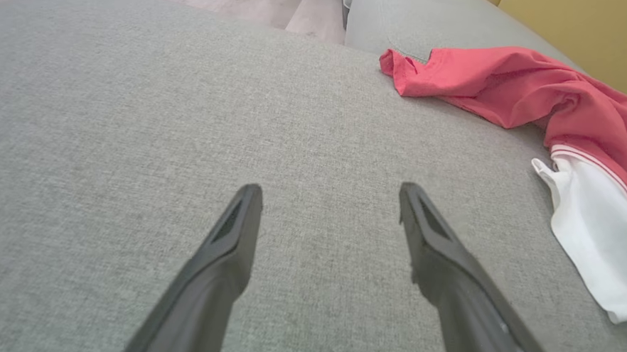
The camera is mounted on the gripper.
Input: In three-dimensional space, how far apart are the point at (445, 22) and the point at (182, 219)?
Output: 0.736m
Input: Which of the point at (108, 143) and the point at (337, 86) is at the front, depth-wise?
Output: The point at (108, 143)
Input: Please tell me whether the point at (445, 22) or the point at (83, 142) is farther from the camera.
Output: The point at (445, 22)
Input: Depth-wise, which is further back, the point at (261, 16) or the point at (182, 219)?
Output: The point at (261, 16)
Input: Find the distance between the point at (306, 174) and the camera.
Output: 0.203m
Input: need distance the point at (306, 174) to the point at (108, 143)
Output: 0.108m
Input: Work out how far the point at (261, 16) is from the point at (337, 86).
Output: 1.466m
